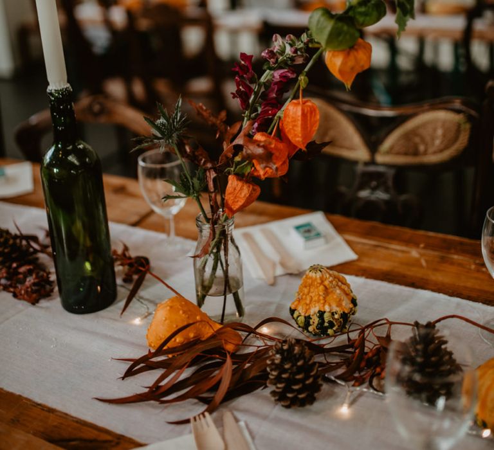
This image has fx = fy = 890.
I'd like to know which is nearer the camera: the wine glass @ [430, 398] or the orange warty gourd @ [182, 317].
wine glass
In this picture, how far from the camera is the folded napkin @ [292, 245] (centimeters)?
134.4
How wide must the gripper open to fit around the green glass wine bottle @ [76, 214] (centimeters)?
7.2
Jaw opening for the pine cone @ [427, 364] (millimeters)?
55
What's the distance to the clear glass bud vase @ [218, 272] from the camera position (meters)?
1.114
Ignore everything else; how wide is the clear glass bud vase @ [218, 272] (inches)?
2.3
